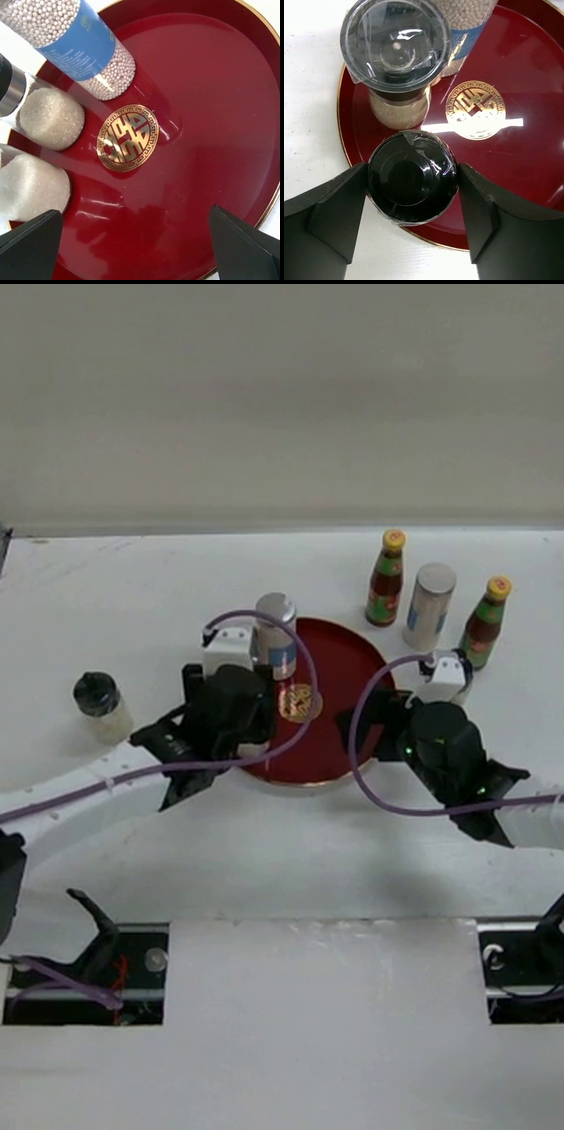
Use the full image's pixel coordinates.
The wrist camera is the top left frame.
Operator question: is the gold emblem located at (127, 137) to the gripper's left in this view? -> Yep
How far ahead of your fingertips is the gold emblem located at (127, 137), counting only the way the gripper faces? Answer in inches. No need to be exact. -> Roughly 5 in
